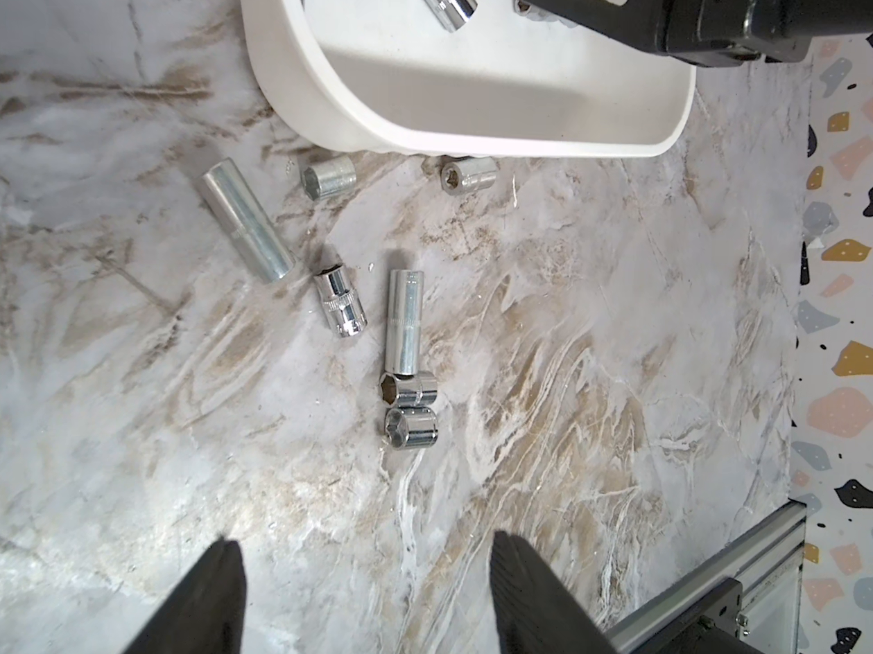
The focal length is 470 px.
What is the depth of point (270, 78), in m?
0.171
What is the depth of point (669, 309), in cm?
38.0
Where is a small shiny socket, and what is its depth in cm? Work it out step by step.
Position in the image: (343, 307)
Edge pixels: (328, 269), (352, 336)
Size in pixels = sqrt((352 - 328)^2 + (336 - 269)^2) = 71 px
Physical size: about 3.0 cm
Distance = focal length * physical size / size in pixels = 470 * 3.0 / 71 = 19.9 cm
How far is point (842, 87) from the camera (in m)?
0.530
